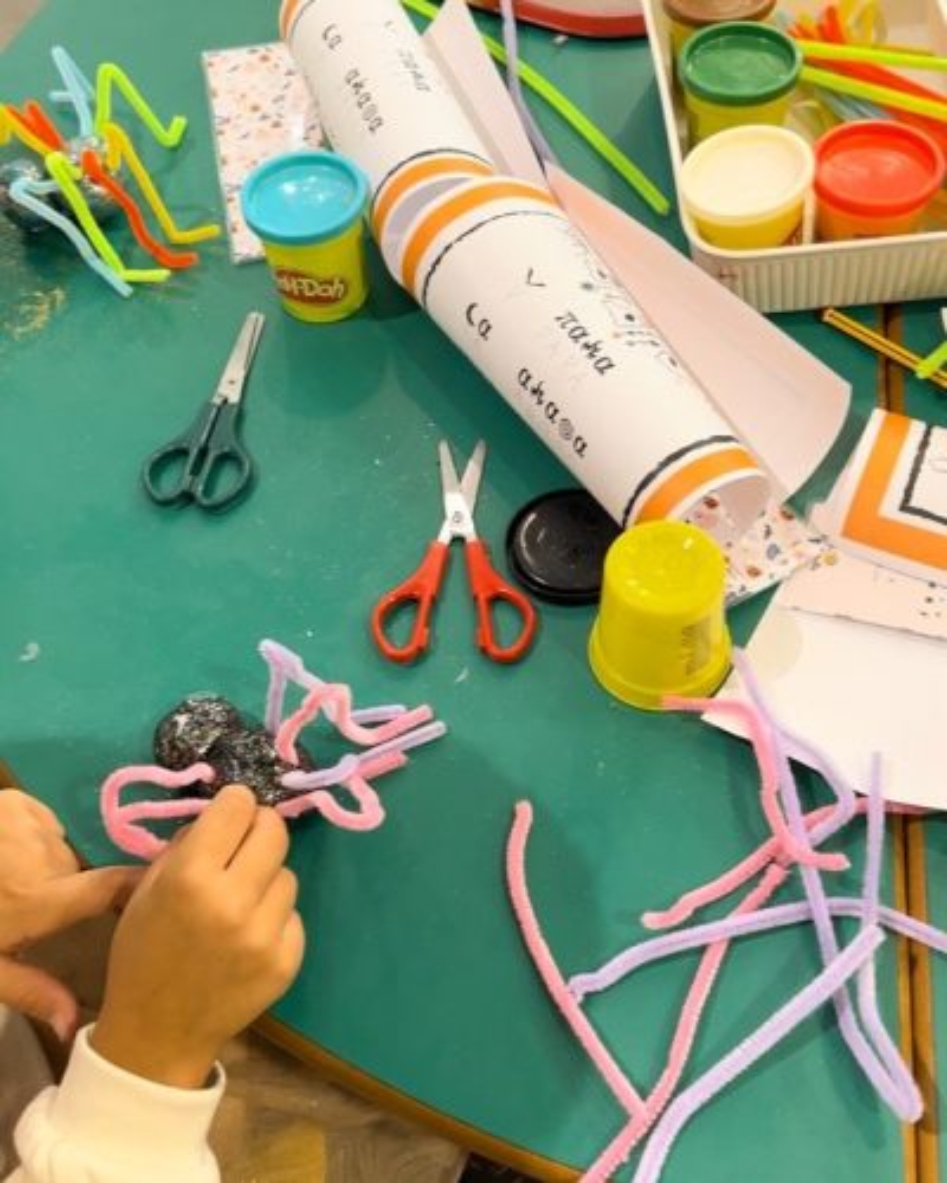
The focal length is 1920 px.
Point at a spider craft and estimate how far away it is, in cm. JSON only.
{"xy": [266, 755], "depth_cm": 93.2}
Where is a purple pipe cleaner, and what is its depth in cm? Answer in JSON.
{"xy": [815, 895], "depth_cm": 88.3}
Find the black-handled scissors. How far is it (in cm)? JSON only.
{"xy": [209, 441], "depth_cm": 106.5}
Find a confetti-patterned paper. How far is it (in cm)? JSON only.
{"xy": [254, 124], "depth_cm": 122.8}
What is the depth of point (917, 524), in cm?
97.6
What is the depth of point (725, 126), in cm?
111.8
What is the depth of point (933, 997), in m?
0.866
